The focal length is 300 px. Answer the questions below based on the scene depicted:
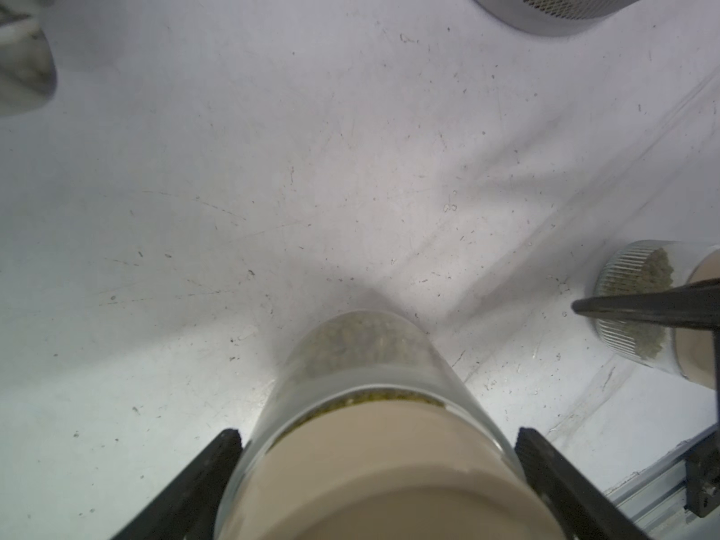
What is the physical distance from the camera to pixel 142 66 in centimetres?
12.6

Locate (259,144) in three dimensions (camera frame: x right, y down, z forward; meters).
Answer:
(-0.045, -0.054, 0.141)

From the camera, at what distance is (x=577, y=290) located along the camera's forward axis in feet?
0.675

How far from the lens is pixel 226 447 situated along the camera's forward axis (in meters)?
0.087

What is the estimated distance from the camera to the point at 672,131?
21.0 cm

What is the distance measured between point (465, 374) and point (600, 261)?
4.92 inches

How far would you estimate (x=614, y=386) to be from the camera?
23.0 centimetres

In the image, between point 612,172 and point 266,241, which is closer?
point 266,241

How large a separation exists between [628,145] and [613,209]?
42 mm

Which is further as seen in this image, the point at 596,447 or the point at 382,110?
the point at 596,447

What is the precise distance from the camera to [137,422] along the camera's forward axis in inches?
5.68

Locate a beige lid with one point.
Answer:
[375, 471]

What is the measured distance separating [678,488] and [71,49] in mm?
523

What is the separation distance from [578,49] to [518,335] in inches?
6.67

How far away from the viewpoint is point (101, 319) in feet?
0.443

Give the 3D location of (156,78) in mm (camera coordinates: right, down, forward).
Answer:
(-82, -73, 128)

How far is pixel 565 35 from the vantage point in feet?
0.574

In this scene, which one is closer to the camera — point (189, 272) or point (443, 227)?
point (189, 272)
